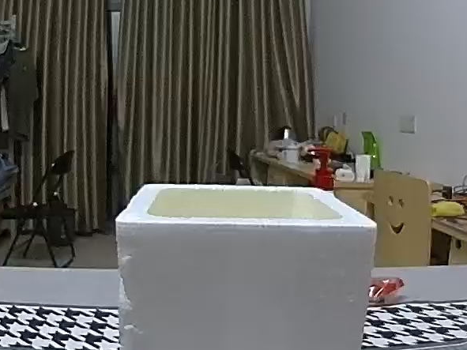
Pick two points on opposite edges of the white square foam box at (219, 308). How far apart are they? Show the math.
Real size ≈ 16.6 cm
Edge pixels: (121, 307), (366, 310)
Size in the image = sqrt((366 - 121)^2 + (310 - 307)^2) = 245 px
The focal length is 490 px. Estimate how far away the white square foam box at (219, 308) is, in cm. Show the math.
Distance = focal length * real size / size in the image = 490 * 16.6 / 245 = 33.2 cm
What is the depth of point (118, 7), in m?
3.94
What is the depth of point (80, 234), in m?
4.06
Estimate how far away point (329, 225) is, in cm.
30.5
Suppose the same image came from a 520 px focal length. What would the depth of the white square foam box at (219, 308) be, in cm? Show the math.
Distance = focal length * real size / size in the image = 520 * 16.6 / 245 = 35.2 cm
